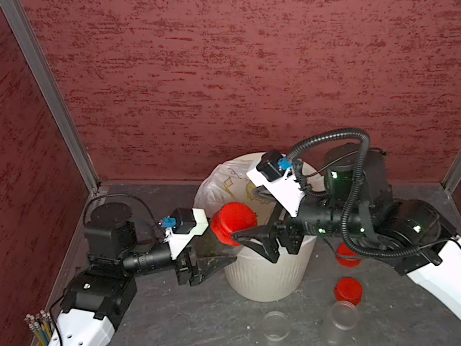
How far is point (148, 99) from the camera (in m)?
1.026
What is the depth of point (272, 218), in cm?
52.3
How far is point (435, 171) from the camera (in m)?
1.231
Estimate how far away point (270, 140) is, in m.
1.121
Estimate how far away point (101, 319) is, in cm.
49.3
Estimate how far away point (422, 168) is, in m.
1.214
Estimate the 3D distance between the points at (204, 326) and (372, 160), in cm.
65.3
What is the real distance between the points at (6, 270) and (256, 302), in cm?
58.7
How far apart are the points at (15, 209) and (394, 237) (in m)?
0.851
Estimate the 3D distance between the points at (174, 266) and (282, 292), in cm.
39.3
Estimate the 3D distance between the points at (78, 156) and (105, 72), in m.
0.305
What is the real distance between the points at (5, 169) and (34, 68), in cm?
28.1
